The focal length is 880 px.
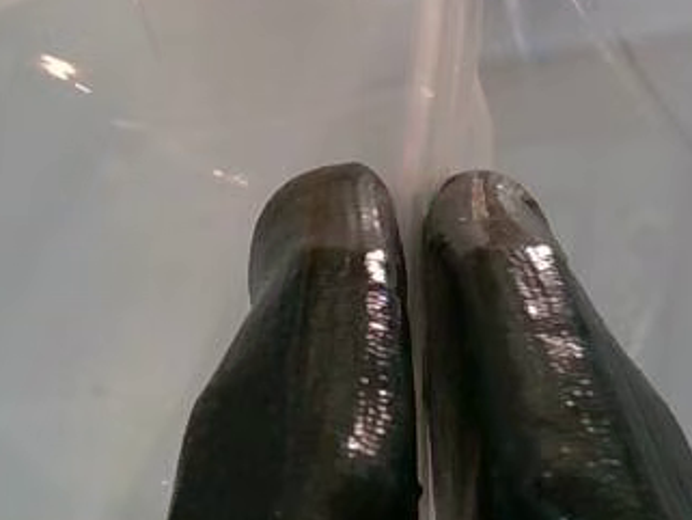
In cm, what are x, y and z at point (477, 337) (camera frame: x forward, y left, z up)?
(6.9, -1.0, -0.6)

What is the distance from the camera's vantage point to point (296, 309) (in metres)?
0.069

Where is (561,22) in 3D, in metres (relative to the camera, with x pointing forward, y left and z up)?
(0.245, -0.062, 0.068)

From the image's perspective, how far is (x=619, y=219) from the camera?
198 millimetres

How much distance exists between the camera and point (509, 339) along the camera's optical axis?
67 mm

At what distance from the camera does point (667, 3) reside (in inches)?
9.30

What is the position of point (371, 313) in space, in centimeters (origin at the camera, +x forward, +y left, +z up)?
(6.9, -0.2, -0.4)

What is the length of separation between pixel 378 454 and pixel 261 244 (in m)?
0.032

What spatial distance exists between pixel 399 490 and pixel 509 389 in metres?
0.011

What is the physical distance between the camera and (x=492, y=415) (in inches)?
2.53

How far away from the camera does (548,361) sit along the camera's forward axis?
6.5cm

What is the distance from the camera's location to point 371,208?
0.273 ft

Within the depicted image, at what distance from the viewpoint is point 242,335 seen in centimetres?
7.2

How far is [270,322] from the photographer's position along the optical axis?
0.228 feet
